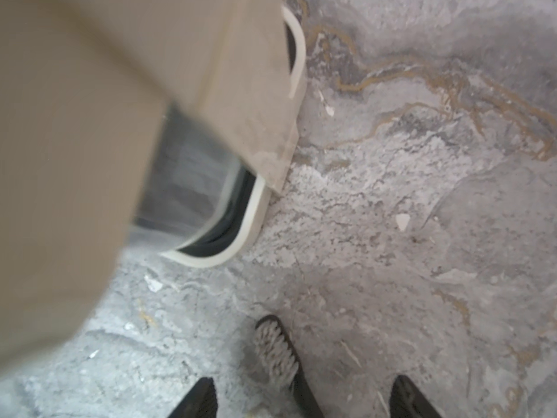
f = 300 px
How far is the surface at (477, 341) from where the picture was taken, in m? Estimated at 0.103 meters.
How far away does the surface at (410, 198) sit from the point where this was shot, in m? Depth: 0.108 meters.
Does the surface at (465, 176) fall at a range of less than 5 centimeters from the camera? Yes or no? no
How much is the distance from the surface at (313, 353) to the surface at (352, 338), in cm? Looks like 1.6 centimeters.
